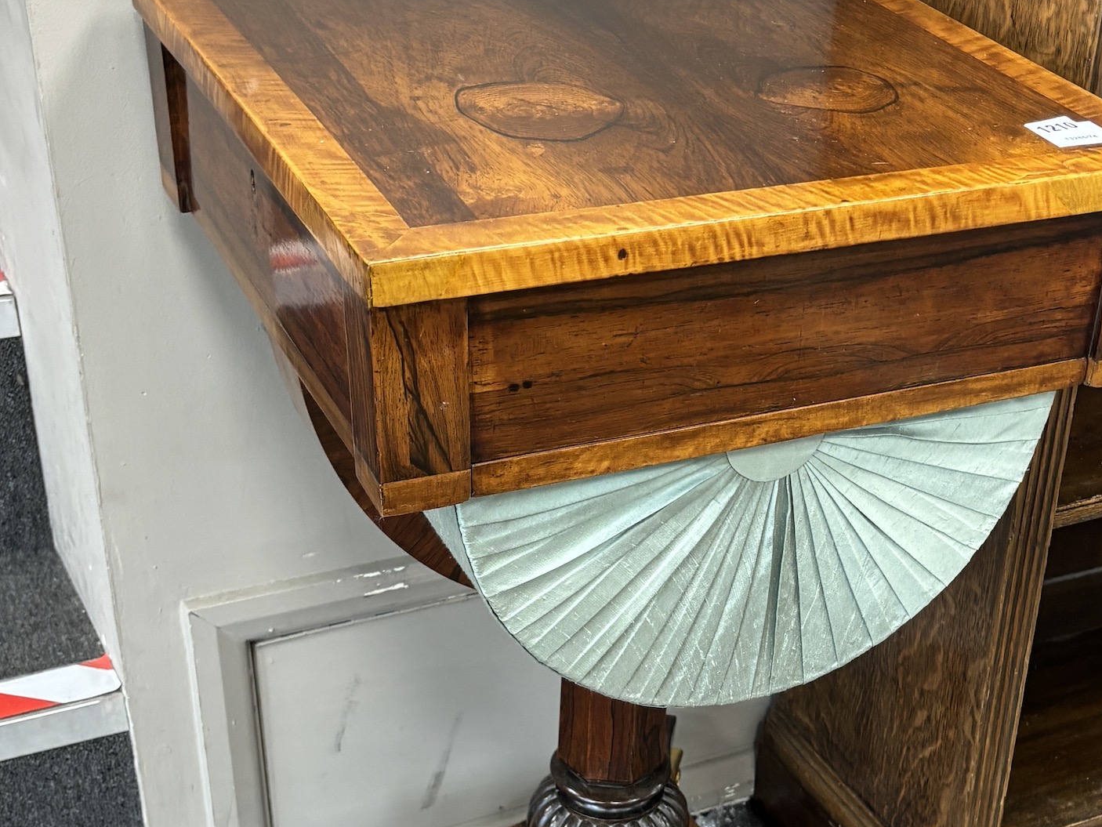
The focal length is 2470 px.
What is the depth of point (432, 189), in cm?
134.5
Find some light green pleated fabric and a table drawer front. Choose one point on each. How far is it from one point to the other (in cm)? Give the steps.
Light green pleated fabric: pixel (744, 555), depth: about 150.4 cm
Table drawer front: pixel (778, 336), depth: about 140.4 cm
Difference across the image: about 12.2 cm
Depth difference = 150.4 - 140.4 = 10.0 cm
Distance = sqrt(difference across the image^2 + depth difference^2) = sqrt(12.2^2 + 10.0^2) = 15.8 cm
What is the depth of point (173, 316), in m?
1.731
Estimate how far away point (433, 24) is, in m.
1.558
